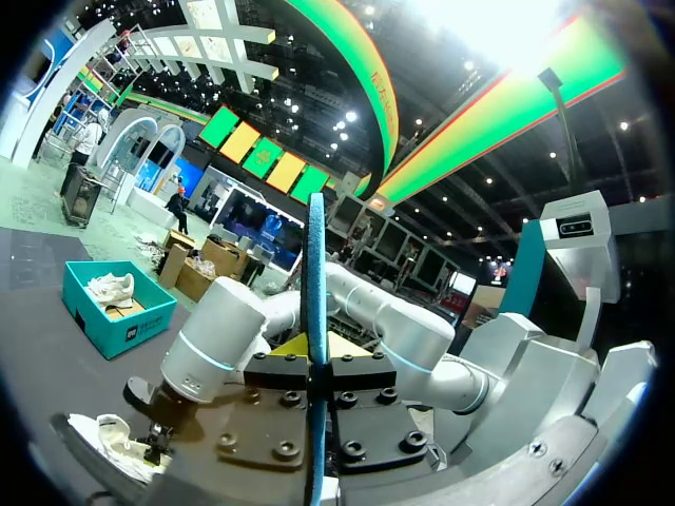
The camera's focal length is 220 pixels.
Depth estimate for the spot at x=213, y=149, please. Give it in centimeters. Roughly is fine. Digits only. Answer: 611
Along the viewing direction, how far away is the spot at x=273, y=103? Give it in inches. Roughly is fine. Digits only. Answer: 233
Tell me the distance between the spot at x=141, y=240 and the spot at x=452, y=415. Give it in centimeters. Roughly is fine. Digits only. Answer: 445
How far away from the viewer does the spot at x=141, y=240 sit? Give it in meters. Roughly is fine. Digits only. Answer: 2.91
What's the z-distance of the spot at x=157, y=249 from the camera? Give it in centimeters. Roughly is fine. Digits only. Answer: 307
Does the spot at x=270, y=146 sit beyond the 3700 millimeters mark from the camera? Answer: yep
